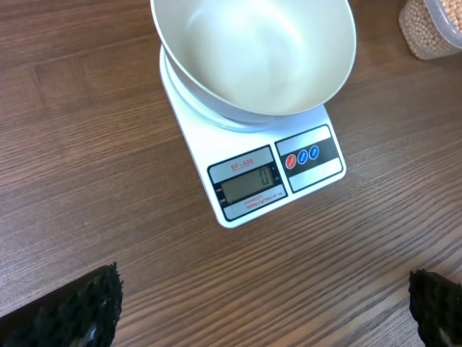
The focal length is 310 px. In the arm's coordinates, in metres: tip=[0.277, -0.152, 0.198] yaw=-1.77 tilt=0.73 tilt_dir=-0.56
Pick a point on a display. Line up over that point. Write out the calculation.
Display: pixel (256, 179)
Spot straight below the gripper: (204, 256)
Gap right in the picture ~ 0.045 m
Gap up in the picture ~ 0.072 m
Picture right, in the arm's axes = (cos(yaw), sin(yaw)) = (cos(-1.77), sin(-1.77)) = (-0.198, -0.980)
Picture up, in the arm's axes = (-sin(yaw), cos(yaw)) = (0.980, -0.198)
Move = gap right * picture right + gap up * picture up = 0.045 * (-0.198, -0.980) + 0.072 * (0.980, -0.198) = (0.062, -0.058) m
Goal = tip + move = (0.277, -0.152) + (0.062, -0.058) = (0.339, -0.210) m
Length of the move = sqrt(0.062**2 + (-0.058)**2) = 0.085 m
Already lined up (within 0.02 m)? 0.085 >= 0.02, so no
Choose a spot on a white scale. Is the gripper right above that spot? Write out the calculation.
White scale: pixel (265, 163)
Spot straight below the gripper: (204, 256)
Gap right in the picture ~ 0.052 m
Gap up in the picture ~ 0.089 m
Picture right, in the arm's axes = (cos(yaw), sin(yaw)) = (cos(-1.77), sin(-1.77)) = (-0.198, -0.980)
Picture up, in the arm's axes = (-sin(yaw), cos(yaw)) = (0.980, -0.198)
Move = gap right * picture right + gap up * picture up = 0.052 * (-0.198, -0.980) + 0.089 * (0.980, -0.198) = (0.077, -0.069) m
Goal = tip + move = (0.277, -0.152) + (0.077, -0.069) = (0.354, -0.221) m
Length of the move = sqrt(0.077**2 + (-0.069)**2) = 0.103 m
Lined up (within 0.02 m)? 0.103 >= 0.02, so no
